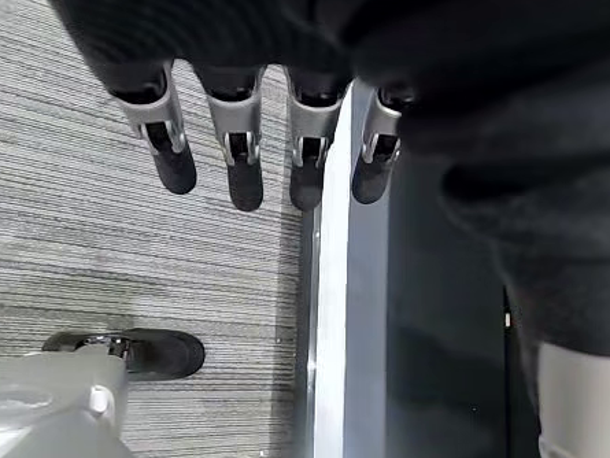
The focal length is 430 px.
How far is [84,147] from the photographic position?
0.541 metres

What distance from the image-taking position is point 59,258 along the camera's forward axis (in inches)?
19.84

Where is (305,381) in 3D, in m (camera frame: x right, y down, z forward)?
(0.000, 0.186, 0.502)

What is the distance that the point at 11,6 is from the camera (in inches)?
21.23

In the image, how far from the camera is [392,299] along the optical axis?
1.734ft

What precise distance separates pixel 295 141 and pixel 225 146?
0.085 feet

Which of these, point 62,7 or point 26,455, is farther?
point 26,455

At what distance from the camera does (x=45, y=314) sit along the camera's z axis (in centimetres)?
48.6

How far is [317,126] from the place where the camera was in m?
0.151

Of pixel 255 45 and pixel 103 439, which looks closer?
pixel 255 45

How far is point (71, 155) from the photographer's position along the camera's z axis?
21.01 inches

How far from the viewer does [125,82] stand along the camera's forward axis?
10.7cm

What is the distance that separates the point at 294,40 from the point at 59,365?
0.296 m

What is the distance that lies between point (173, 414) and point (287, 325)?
197 mm

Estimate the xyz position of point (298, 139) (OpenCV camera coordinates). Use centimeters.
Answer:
(-0.3, -3.2, 16.1)

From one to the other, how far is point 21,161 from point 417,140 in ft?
1.859
